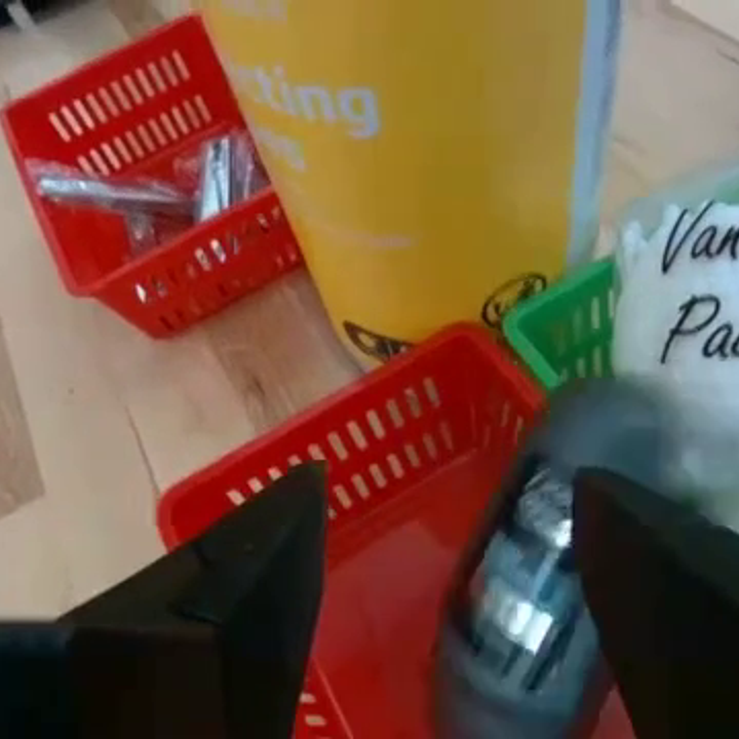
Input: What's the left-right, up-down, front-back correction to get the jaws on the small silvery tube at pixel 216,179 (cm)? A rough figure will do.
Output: Left by 9 centimetres, up by 3 centimetres and forward by 24 centimetres.
